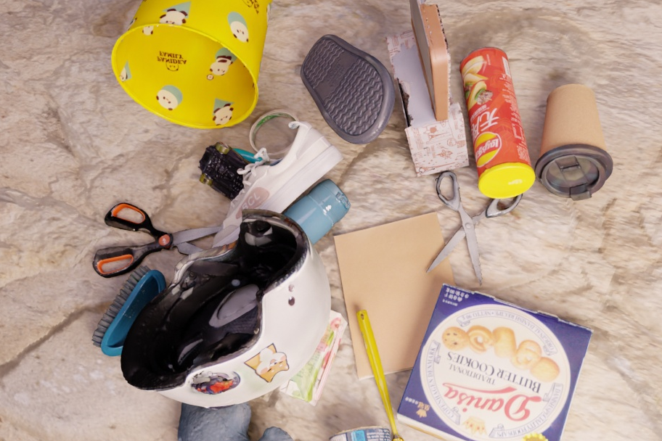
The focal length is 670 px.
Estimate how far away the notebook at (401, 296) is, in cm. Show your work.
Opposite edges: (383, 224), (410, 369)
Real span parallel to the image plane ~ 19.8 cm
Apparent span = sqrt((410 - 383)**2 + (369 - 224)**2) = 147 px
Distance = focal length * real span / apparent span = 670 * 19.8 / 147 = 90.2 cm
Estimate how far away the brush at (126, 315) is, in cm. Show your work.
Opposite edges: (157, 270), (102, 352)
Real span parallel to the image plane ~ 14.5 cm
Apparent span = sqrt((157 - 102)**2 + (352 - 270)**2) = 99 px
Distance = focal length * real span / apparent span = 670 * 14.5 / 99 = 98.1 cm
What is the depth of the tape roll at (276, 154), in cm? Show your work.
Opposite edges: (284, 109), (269, 156)
Real span parallel to the image plane ~ 7.8 cm
Apparent span = sqrt((284 - 269)**2 + (156 - 109)**2) = 49 px
Distance = focal length * real span / apparent span = 670 * 7.8 / 49 = 106.7 cm
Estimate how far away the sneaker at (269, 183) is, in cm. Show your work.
Opposite edges: (212, 246), (330, 143)
Real span parallel to the image plane ~ 21.9 cm
Apparent span = sqrt((330 - 212)**2 + (246 - 143)**2) = 157 px
Distance = focal length * real span / apparent span = 670 * 21.9 / 157 = 93.5 cm
